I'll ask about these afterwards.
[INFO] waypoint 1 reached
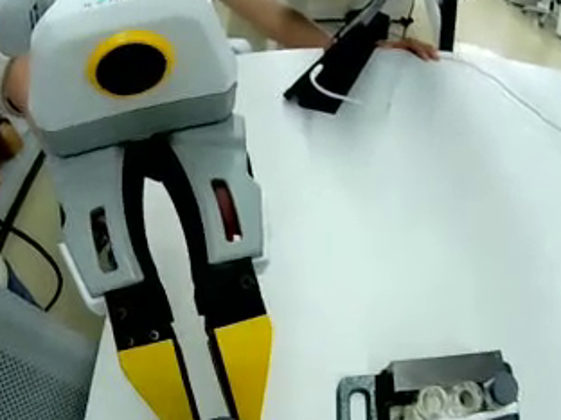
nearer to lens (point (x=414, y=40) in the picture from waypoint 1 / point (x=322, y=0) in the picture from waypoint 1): Point (x=414, y=40) in the picture from waypoint 1.
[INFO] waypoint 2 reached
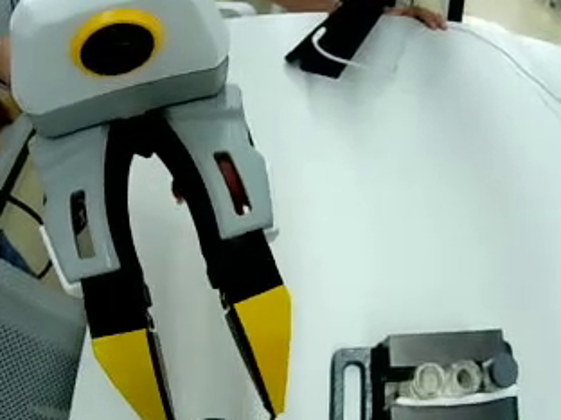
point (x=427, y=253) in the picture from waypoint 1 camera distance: 0.31m.
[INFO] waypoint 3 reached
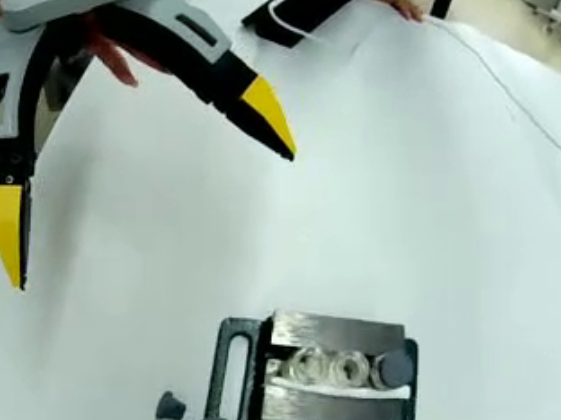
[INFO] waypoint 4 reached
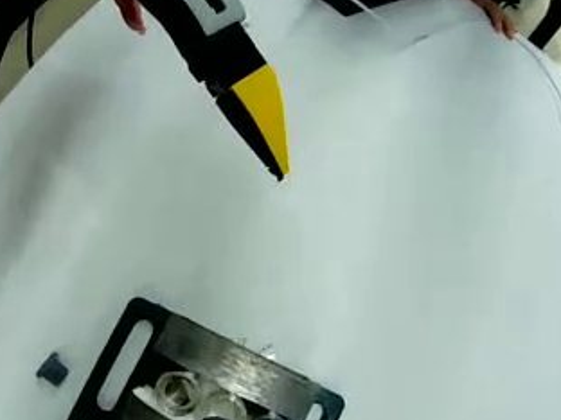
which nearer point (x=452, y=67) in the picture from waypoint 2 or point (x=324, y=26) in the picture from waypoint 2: Point (x=324, y=26) in the picture from waypoint 2.
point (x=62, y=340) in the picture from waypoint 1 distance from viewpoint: 0.25m.
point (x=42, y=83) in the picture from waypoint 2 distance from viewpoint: 0.10m.
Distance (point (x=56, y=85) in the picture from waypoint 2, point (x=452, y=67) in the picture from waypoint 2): 0.48m.
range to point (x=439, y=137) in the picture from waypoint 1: 0.41m.
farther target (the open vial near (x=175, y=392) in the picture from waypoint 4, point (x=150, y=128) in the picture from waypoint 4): Point (x=150, y=128) in the picture from waypoint 4.
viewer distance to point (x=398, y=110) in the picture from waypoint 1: 0.45m.
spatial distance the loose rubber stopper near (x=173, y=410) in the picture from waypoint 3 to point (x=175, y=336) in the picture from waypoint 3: 0.05m.
